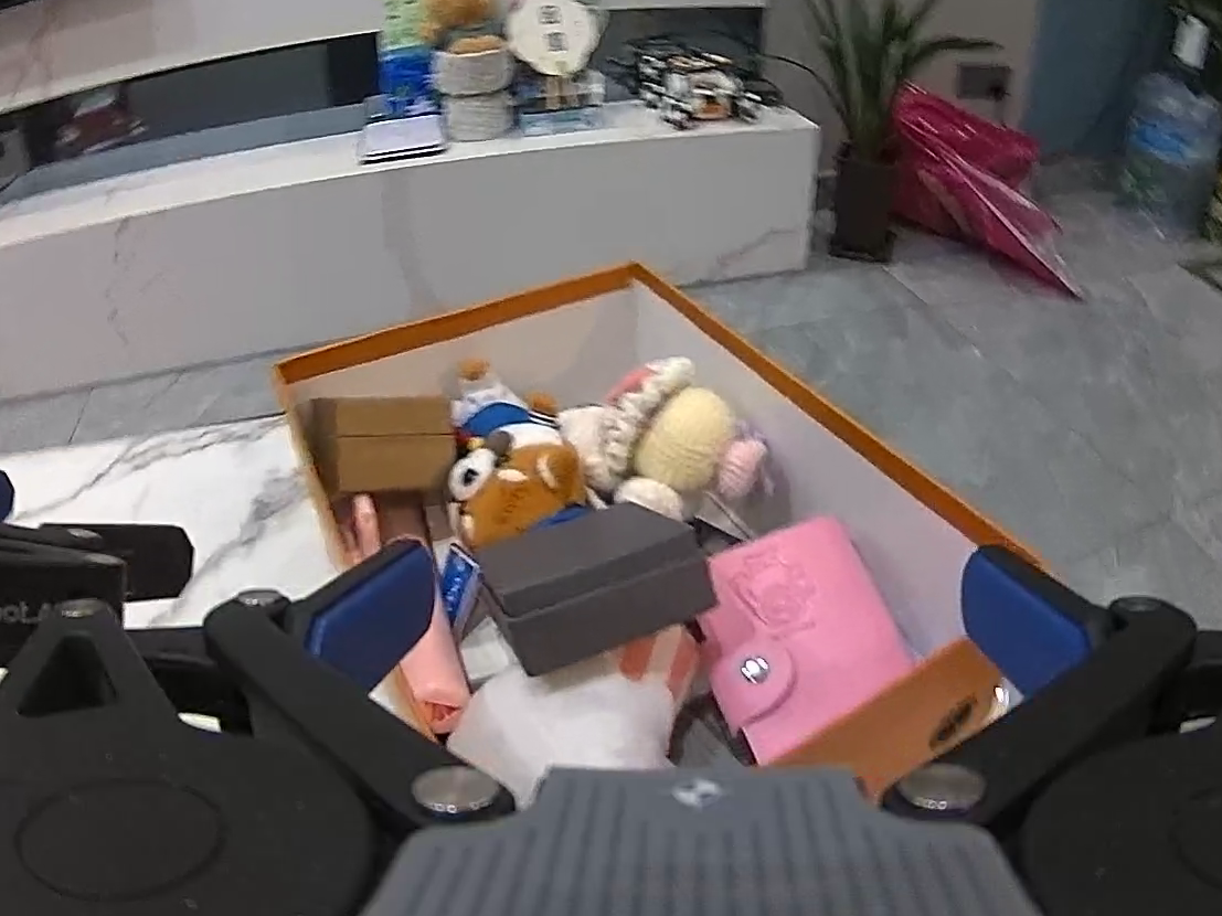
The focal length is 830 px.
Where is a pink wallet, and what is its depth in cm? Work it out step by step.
Pixel: (798, 629)
Edges: (710, 676), (876, 588)
Apparent span = √((876 − 710)² + (676 − 588)²) = 188 px
Physical span ≈ 8.9 cm
Distance = focal length × physical span ÷ apparent span = 830 × 8.9 ÷ 188 = 39.3 cm
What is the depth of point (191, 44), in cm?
121.4
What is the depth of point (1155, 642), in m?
0.08
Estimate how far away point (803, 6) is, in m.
1.57
